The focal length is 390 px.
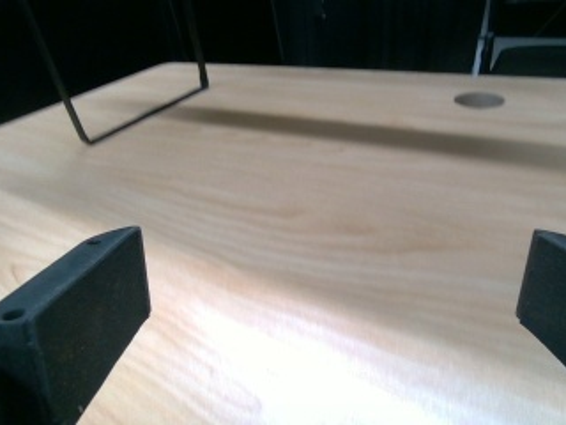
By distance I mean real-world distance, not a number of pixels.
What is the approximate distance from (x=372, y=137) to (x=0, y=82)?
124.0 centimetres

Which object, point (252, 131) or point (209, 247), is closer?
point (209, 247)

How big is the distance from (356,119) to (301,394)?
27.5cm

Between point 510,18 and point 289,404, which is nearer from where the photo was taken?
point 289,404

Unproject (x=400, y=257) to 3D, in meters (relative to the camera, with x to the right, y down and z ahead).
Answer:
(0.065, 0.025, 0.210)

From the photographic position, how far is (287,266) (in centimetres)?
21.6

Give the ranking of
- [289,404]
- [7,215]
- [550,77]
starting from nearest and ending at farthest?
[289,404]
[7,215]
[550,77]

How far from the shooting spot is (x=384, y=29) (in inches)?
80.13

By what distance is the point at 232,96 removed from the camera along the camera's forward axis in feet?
1.515

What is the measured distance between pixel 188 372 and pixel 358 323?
0.079m

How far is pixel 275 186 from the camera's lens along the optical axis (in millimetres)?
285

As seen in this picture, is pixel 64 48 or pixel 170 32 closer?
pixel 64 48

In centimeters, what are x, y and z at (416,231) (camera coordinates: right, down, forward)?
(8.0, 1.1, 22.7)

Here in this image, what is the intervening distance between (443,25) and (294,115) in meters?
1.809

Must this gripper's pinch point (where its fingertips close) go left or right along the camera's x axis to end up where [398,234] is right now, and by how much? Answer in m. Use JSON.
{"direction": "right", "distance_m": 0.056}

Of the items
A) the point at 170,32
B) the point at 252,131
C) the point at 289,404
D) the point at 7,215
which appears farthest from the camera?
the point at 170,32

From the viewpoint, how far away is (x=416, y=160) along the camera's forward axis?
0.293 meters

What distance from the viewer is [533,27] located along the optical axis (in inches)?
48.20

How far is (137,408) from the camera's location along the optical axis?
0.513ft

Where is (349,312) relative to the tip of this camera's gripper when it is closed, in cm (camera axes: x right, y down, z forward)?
(1.9, 4.0, 7.2)

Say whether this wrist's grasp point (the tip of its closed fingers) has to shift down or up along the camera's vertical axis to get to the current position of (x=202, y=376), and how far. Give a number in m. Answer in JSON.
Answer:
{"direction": "down", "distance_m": 0.062}

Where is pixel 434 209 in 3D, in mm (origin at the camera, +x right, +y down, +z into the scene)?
(96, -2, 240)

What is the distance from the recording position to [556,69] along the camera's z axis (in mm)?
1003

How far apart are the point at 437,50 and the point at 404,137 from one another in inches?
73.19

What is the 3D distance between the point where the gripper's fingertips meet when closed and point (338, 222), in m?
0.132

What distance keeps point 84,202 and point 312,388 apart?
230 mm

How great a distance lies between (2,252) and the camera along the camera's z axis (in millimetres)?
254
